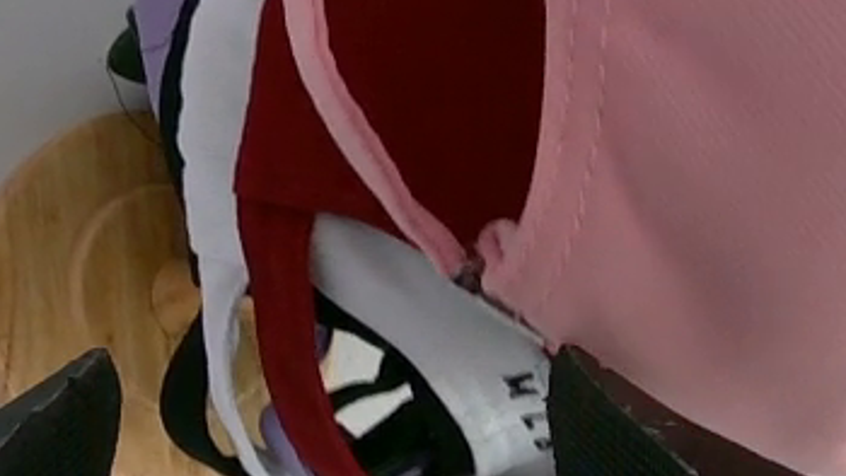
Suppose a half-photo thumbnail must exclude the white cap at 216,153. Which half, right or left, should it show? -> Right.
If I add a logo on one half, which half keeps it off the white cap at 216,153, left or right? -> Right.
